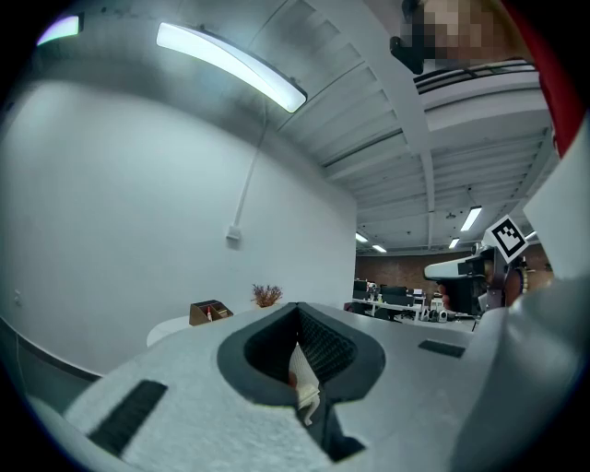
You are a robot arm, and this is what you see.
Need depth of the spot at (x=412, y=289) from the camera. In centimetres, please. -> It's 404.9 cm away.
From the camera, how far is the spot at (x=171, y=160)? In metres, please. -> 0.722 m from the camera.
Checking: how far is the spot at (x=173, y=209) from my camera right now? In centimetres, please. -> It's about 73.2 cm away.
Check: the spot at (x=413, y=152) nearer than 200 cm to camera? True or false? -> True
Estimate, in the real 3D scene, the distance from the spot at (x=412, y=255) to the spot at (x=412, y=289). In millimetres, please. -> Close to 1255 mm.
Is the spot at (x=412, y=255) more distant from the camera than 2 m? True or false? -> True
